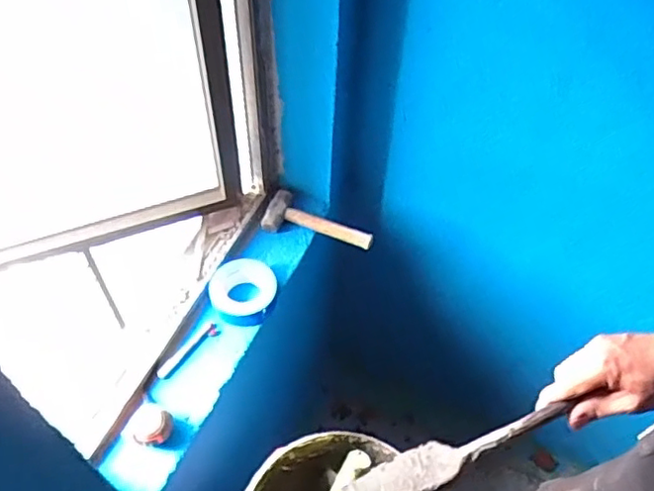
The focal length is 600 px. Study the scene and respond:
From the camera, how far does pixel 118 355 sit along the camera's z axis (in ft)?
7.13

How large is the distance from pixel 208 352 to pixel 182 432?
0.16 meters

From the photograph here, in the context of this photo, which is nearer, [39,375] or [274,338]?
[274,338]

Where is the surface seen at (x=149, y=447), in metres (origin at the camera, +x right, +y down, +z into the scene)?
(-0.301, 0.343, 1.018)

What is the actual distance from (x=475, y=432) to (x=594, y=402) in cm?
171.3

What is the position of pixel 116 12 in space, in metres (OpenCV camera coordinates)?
(-0.367, -0.406, 1.046)

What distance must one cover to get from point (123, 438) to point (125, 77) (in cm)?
69.1

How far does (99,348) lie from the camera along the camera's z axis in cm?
212.7

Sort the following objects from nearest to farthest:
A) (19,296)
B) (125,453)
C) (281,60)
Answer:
(125,453) → (281,60) → (19,296)

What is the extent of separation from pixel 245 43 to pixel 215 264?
1.493 feet

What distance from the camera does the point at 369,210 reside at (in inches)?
55.23

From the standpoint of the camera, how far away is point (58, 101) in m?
1.10

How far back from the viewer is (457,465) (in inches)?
21.29

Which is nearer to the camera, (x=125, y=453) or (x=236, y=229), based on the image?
(x=125, y=453)

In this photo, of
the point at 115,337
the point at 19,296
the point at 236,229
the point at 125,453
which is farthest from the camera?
the point at 115,337

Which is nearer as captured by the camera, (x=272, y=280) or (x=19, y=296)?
(x=272, y=280)

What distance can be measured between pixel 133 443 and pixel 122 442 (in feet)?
0.06

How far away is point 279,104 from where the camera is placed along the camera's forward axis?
49.32 inches

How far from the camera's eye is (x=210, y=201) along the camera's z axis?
1324mm

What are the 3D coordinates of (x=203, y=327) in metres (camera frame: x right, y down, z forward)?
(-0.243, 0.161, 1.179)

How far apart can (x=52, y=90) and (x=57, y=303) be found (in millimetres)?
1122

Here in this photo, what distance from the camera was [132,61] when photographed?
1.19 meters

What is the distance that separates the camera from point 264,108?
49.75 inches
